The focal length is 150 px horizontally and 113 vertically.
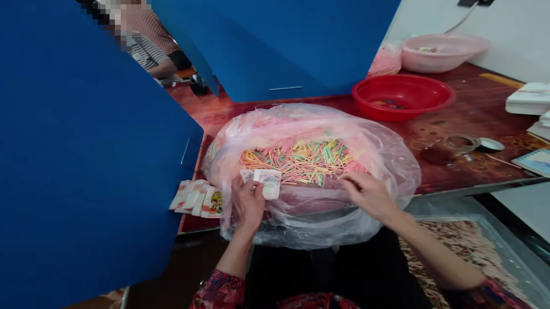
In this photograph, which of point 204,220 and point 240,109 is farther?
point 240,109

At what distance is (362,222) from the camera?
0.30 metres

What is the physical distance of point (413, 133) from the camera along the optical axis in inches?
20.32

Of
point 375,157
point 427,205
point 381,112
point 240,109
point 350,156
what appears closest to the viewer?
point 375,157

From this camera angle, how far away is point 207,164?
481 millimetres

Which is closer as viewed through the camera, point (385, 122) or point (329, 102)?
point (385, 122)

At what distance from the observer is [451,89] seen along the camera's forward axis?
1.622ft

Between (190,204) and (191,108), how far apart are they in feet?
2.34

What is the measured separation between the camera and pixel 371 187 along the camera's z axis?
0.26m

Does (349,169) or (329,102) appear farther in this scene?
(329,102)

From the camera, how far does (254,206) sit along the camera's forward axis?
0.33 m

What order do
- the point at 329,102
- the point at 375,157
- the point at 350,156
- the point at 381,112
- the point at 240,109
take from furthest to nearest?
1. the point at 240,109
2. the point at 329,102
3. the point at 381,112
4. the point at 350,156
5. the point at 375,157

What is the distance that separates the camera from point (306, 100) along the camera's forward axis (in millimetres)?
741

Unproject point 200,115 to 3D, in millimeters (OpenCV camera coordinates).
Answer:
(-369, -256, 779)

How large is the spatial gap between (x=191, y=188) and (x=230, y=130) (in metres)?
0.26

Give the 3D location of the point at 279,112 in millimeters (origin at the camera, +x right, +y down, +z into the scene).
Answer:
(18, -204, 568)

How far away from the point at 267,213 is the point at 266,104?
64.1 cm

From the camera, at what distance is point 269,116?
0.53 meters

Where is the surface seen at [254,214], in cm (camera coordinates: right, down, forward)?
(-4.3, 17.0, 31.9)

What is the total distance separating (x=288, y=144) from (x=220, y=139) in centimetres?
21.6

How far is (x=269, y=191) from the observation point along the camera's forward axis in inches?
16.21

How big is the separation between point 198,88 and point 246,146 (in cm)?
72.4

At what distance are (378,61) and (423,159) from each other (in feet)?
1.88
